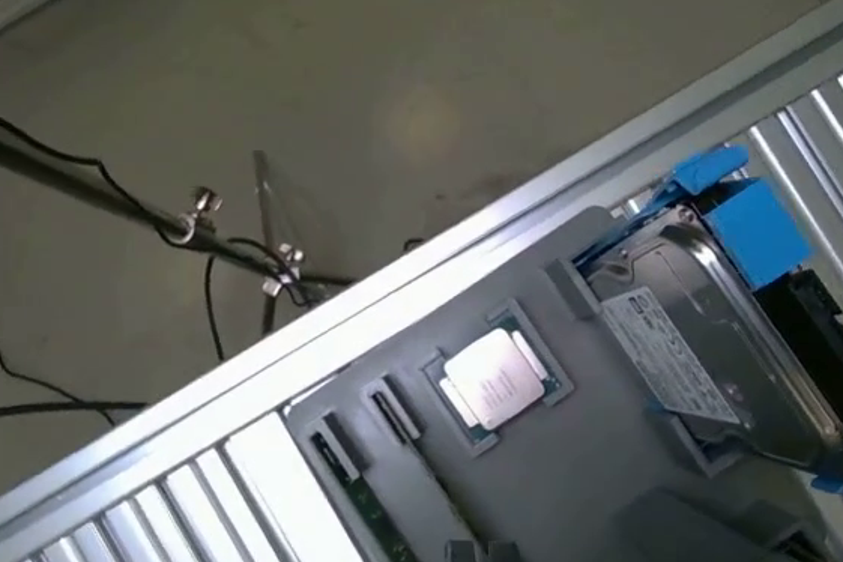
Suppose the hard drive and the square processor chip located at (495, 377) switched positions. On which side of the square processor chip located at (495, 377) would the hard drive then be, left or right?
Left.
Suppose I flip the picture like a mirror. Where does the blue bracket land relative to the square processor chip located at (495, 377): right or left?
Left.
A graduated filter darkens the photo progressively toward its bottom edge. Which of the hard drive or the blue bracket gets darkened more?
The hard drive.
